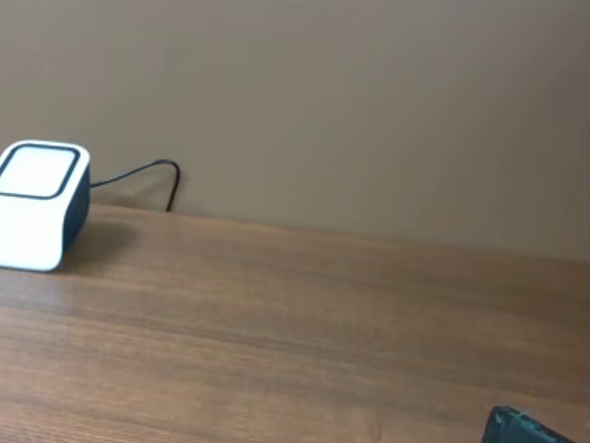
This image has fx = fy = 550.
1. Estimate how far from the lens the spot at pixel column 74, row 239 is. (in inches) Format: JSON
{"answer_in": 19.9}
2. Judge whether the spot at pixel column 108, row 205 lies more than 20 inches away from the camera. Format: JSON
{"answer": true}
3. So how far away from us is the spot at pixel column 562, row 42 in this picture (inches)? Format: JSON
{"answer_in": 22.2}
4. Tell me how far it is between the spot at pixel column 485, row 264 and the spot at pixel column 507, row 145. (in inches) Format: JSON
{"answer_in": 5.0}
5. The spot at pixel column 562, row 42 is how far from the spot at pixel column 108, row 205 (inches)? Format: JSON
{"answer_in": 19.9}
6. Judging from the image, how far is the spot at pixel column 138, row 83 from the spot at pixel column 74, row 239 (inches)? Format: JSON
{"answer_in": 7.4}
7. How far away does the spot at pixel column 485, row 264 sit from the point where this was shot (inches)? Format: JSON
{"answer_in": 24.3}
